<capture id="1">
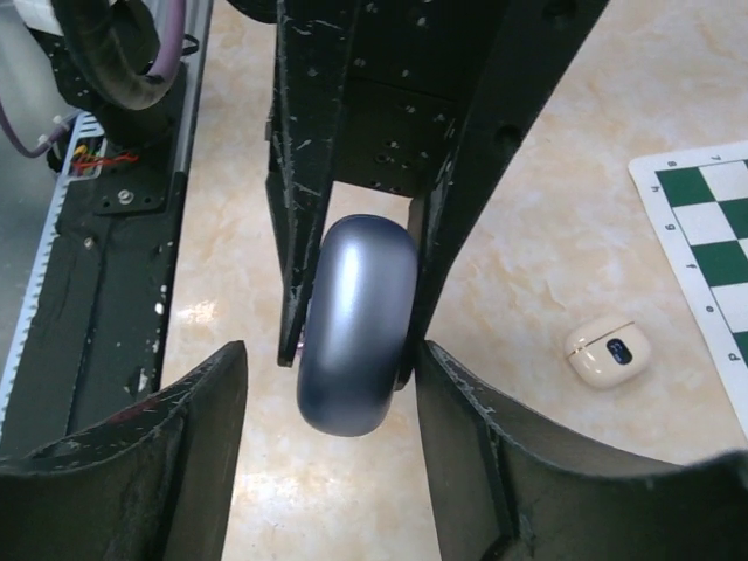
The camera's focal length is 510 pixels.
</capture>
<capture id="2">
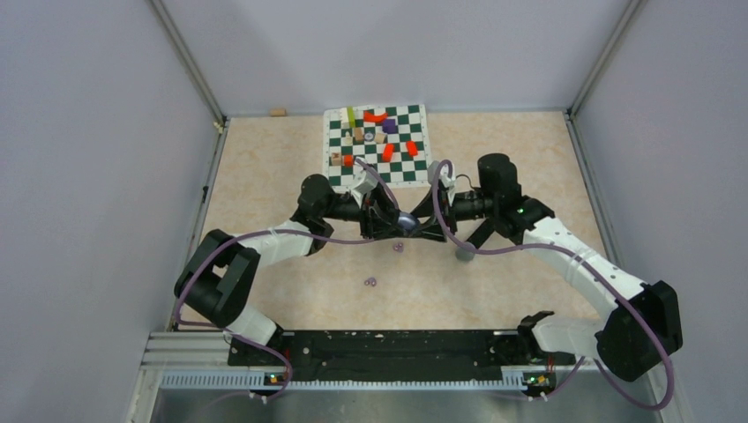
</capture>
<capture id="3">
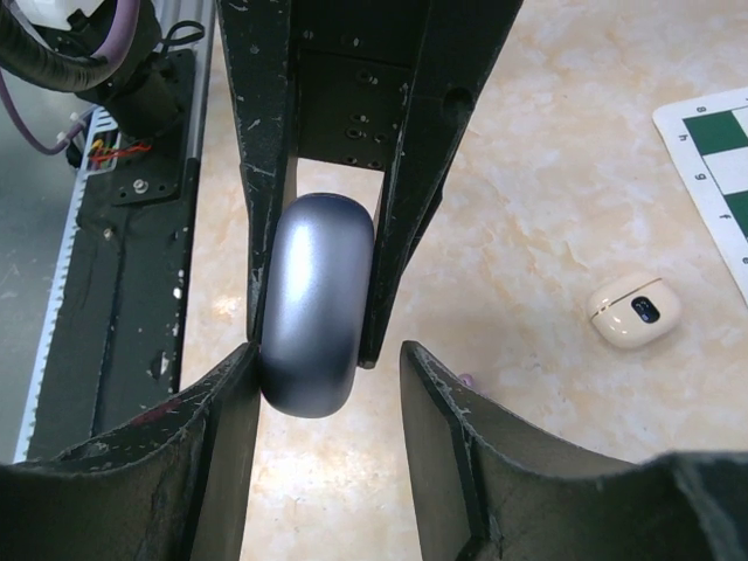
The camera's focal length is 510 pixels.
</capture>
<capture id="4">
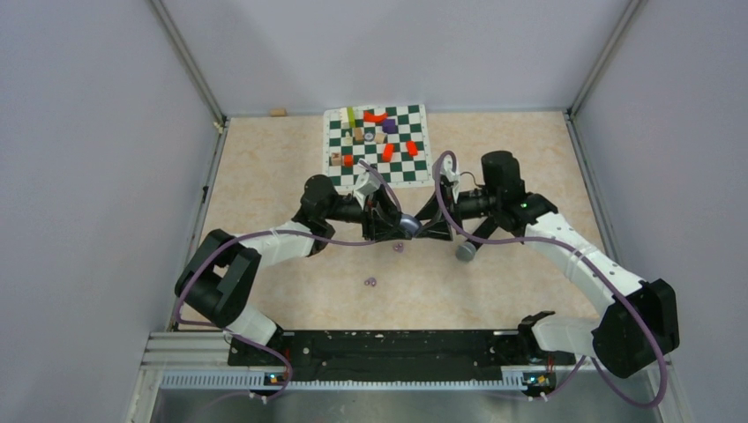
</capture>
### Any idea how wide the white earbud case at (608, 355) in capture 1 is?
Measured across, the white earbud case at (608, 355) in capture 1 comes to 52 mm.

